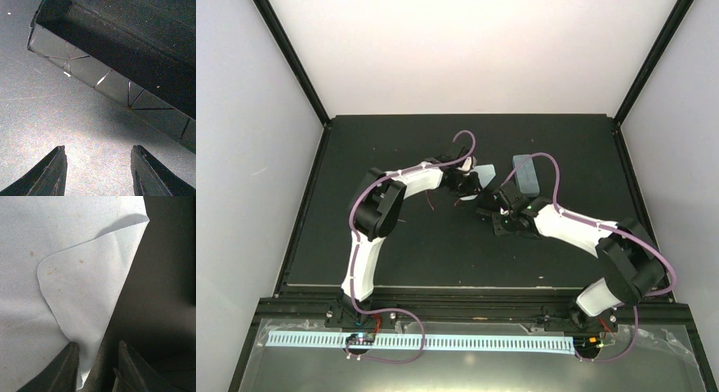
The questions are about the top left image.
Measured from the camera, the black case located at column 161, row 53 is 12.4 centimetres away.
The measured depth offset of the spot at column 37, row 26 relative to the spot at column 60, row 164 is 2.7 centimetres.
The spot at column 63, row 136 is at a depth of 14.1 centimetres.
